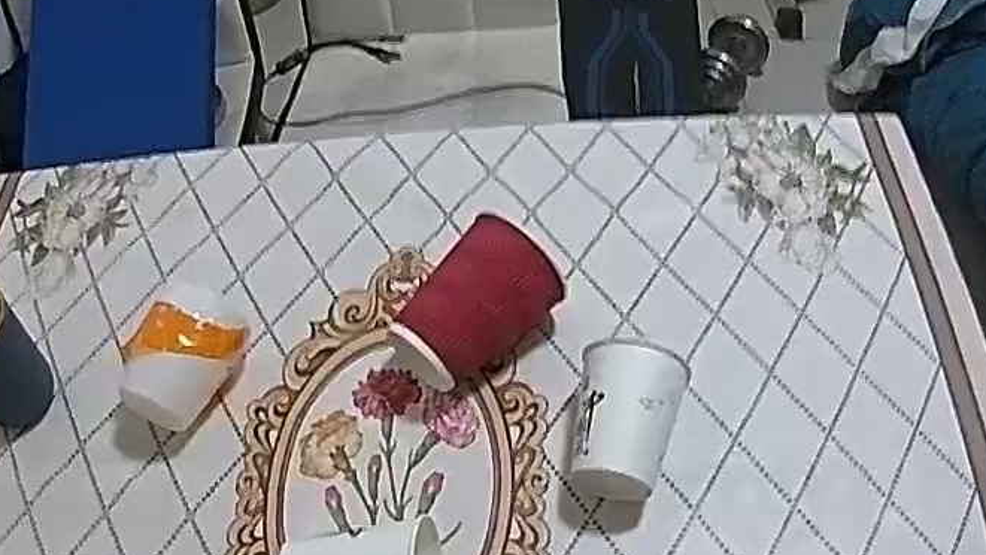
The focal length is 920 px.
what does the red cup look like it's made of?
ribbed paper or cardboard

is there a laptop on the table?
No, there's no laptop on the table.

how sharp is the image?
a bit soft and grainy

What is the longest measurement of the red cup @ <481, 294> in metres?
Roughly 0.127 m

